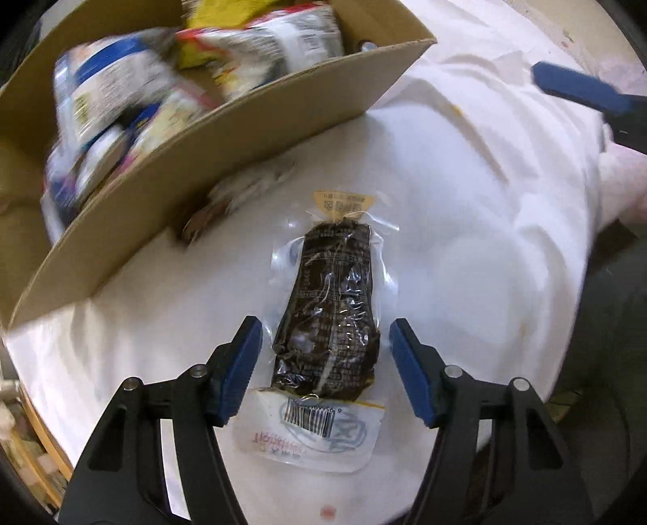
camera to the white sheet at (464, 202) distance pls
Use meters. 0.153 m
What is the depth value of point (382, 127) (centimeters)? 16.2 cm
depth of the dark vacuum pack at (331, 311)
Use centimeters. 11.8 cm
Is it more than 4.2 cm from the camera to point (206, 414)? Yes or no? Yes
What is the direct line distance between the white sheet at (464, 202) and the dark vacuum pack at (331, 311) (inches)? 4.7 in
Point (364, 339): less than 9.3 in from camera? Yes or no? Yes
